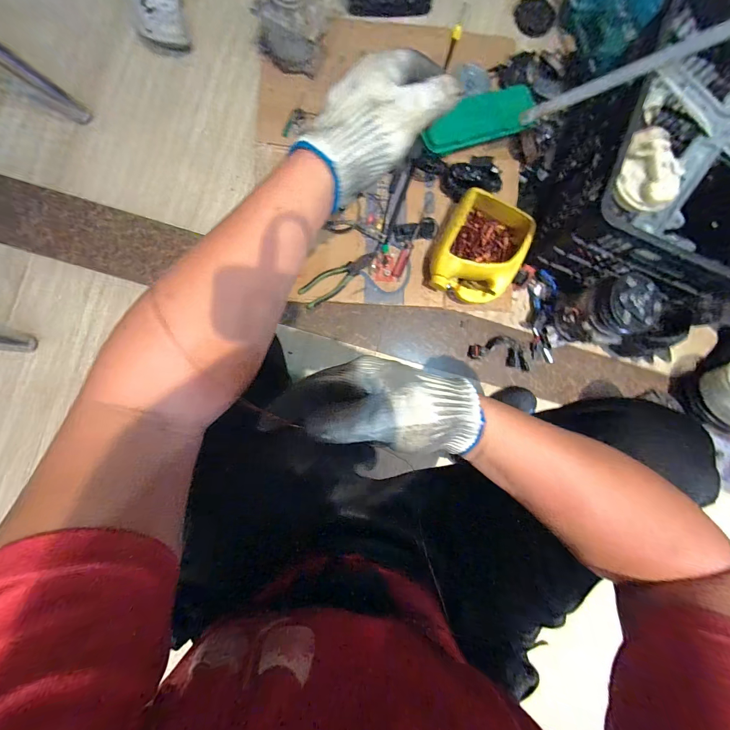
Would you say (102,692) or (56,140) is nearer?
(102,692)

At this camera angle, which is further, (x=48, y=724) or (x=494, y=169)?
(x=494, y=169)

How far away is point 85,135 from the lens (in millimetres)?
776

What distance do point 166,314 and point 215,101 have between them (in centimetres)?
86.8

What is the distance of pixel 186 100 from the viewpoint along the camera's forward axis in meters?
0.790

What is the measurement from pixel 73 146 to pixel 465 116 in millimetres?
913

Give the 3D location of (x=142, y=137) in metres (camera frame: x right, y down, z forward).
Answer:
(-0.522, -0.534, 0.777)

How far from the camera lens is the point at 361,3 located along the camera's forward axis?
79.0 cm

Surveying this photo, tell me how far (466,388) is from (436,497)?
0.815ft

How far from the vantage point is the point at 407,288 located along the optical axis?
79.2cm

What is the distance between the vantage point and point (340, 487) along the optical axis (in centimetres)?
42.3

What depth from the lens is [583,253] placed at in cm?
68.3

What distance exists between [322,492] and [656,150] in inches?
30.59

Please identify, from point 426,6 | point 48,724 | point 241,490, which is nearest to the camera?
point 48,724

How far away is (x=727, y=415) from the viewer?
78.7cm

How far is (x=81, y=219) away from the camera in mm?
765

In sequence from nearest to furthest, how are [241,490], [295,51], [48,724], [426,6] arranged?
[48,724]
[241,490]
[295,51]
[426,6]

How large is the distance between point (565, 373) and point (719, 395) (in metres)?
0.345

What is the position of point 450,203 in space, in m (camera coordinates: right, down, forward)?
(0.208, -0.390, 0.803)

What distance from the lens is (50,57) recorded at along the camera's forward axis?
2.613 feet

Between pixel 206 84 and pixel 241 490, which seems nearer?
pixel 241 490

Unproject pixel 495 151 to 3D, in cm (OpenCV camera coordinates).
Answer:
(32.0, -52.6, 81.5)

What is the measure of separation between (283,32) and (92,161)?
1.721 feet
